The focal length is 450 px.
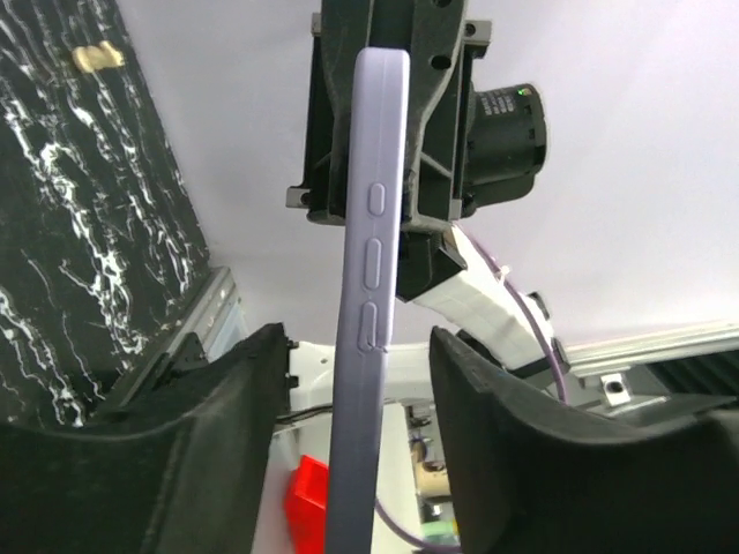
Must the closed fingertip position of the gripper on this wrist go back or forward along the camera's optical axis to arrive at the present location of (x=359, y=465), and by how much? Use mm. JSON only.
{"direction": "back", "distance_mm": 40}

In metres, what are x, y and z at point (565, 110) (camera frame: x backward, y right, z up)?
(-0.623, 0.284, 0.237)

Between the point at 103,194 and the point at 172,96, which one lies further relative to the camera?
the point at 172,96

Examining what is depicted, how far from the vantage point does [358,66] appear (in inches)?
3.92

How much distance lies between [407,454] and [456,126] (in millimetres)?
2910

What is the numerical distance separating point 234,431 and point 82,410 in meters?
0.358

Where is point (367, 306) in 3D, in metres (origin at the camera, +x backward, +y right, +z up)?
(-0.103, 0.002, -0.006)

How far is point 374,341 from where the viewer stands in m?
0.104

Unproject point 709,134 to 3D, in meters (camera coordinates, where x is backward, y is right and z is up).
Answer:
(-0.637, 0.497, 0.209)

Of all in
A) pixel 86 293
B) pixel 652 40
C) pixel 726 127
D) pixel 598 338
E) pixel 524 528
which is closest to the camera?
pixel 524 528

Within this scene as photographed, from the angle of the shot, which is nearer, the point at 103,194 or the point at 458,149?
the point at 458,149

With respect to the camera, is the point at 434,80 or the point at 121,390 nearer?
the point at 434,80

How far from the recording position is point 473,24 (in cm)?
19.6

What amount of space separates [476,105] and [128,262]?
1.299 feet

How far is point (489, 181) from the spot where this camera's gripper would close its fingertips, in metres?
0.178

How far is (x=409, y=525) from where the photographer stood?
2487 mm

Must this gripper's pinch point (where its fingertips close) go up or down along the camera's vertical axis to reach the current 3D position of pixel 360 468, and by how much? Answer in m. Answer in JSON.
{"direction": "down", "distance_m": 0.028}

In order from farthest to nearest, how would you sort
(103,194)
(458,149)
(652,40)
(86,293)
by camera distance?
(652,40), (103,194), (86,293), (458,149)

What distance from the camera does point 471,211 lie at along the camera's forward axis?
0.998 feet

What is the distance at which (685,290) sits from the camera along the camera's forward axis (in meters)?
0.775

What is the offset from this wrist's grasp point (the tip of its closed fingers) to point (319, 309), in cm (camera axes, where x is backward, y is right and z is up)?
(-65.3, -7.2, -3.3)

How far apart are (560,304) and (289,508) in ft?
2.008

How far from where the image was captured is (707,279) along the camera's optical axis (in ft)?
2.506

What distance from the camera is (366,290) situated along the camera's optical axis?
0.337ft

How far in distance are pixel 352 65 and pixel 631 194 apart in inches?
26.29

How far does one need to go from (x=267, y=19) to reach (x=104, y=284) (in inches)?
15.94

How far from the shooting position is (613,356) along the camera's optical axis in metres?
0.813
